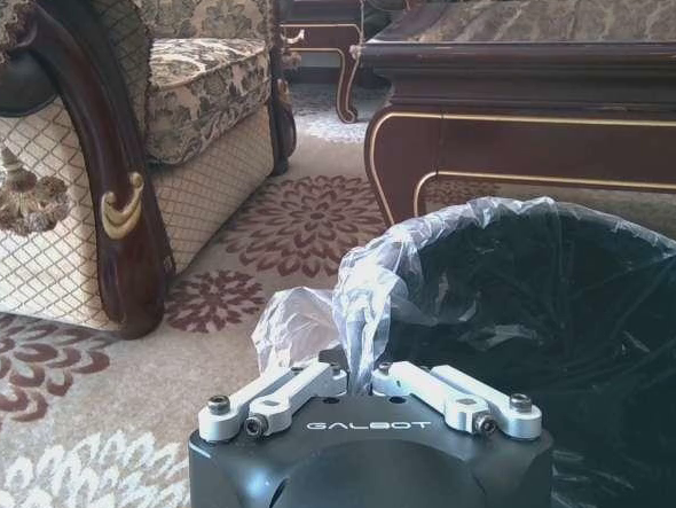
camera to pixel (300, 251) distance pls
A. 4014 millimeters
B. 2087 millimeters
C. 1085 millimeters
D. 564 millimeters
C
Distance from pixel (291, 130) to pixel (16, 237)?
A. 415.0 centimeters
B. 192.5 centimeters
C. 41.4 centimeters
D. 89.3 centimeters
D
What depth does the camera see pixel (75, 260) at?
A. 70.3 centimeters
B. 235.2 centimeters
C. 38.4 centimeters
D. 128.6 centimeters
A
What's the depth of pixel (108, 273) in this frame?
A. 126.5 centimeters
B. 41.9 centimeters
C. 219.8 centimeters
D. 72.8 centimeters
D
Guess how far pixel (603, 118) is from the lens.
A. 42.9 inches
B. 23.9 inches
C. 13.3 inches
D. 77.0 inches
B
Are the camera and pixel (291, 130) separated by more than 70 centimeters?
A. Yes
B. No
A
